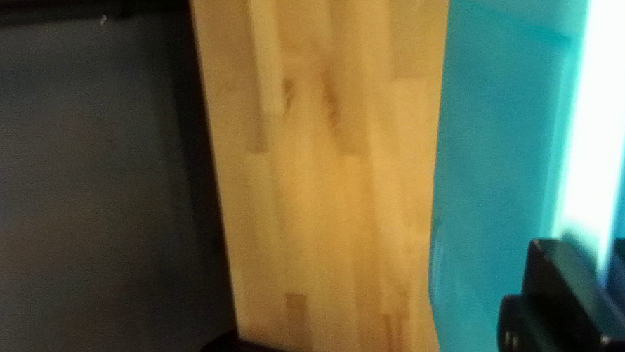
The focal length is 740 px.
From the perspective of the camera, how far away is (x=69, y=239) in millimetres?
783

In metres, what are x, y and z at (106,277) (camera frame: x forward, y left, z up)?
(0.817, 0.230, -0.114)

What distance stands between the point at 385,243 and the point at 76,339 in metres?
0.376

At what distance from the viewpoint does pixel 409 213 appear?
604 millimetres

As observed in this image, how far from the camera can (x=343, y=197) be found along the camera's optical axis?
64.3cm

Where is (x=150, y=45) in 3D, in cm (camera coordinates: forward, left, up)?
(86.0, 18.6, 14.8)

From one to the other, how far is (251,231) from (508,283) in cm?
55.3

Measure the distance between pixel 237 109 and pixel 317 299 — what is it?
7.59 inches

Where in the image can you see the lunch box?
[526,152]

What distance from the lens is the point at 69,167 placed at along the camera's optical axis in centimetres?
78.4

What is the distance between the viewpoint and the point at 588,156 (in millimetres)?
149

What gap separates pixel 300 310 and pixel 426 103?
25.0cm

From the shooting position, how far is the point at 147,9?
0.850m

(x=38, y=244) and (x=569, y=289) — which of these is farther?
(x=38, y=244)

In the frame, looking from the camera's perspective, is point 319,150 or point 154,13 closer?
point 319,150

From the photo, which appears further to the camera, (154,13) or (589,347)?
(154,13)

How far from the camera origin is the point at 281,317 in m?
0.728

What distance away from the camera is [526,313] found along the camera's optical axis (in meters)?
0.142
